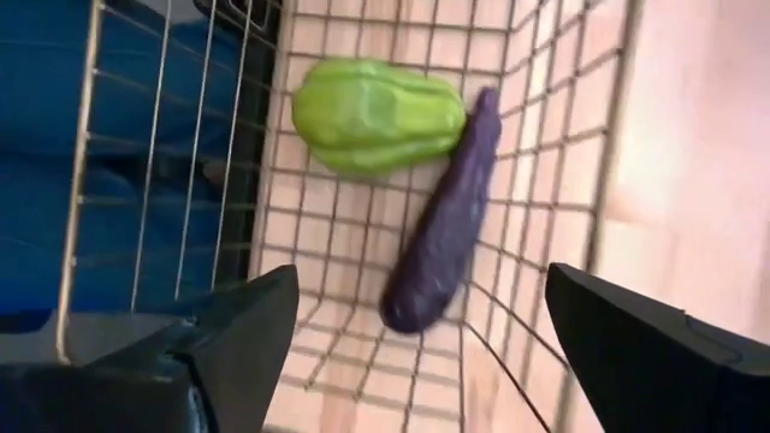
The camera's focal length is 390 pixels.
* **the eggplant at x=428, y=271 fingertip range:** 12 cm
* **forward distance from fingertips along the gripper's axis to the green pepper:** 13 cm
* **offset from gripper axis to the green pepper:** left 1 cm / up 3 cm
